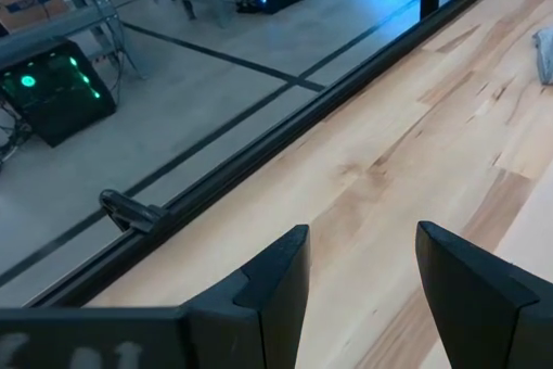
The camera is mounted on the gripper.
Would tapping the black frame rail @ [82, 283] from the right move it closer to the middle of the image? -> no
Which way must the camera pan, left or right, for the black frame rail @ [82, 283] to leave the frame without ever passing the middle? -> right
